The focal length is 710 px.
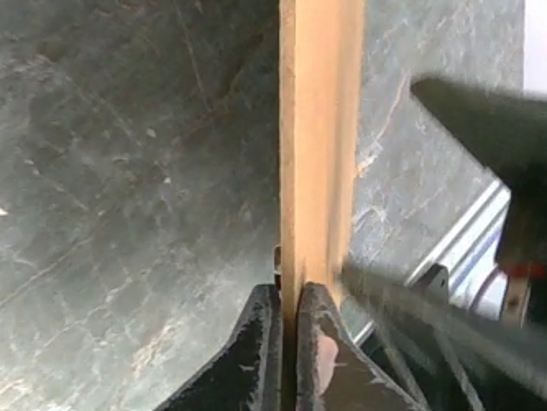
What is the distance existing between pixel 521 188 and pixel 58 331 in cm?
20.5

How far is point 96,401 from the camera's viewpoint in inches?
12.41

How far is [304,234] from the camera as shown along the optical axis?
13.6cm

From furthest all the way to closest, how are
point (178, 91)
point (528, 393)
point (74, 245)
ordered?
point (178, 91), point (74, 245), point (528, 393)

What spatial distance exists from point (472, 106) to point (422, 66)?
0.653 ft

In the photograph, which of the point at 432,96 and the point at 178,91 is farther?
the point at 178,91

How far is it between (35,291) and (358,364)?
0.206 metres

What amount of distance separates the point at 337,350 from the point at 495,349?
14.0 centimetres

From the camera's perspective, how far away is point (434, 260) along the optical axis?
22.07 inches

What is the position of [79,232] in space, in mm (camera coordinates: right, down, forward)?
(-76, 11, 285)

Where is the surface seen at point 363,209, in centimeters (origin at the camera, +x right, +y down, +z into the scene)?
(5.8, 0.3, 45.2)

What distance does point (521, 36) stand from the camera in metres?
0.586

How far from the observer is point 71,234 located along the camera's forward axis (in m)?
0.281

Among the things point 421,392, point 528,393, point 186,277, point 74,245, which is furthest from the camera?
point 186,277

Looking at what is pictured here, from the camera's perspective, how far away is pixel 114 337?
0.313 meters

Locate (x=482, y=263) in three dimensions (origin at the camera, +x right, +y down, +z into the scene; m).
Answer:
(0.192, 0.054, 0.645)

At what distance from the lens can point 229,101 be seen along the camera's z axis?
13.06 inches

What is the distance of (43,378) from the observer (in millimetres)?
289

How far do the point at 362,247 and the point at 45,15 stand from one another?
271 mm

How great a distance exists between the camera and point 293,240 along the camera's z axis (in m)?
0.125

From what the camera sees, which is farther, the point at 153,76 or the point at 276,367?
the point at 153,76

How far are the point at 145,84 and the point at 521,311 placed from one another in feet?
0.585

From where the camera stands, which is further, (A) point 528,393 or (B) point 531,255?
(B) point 531,255
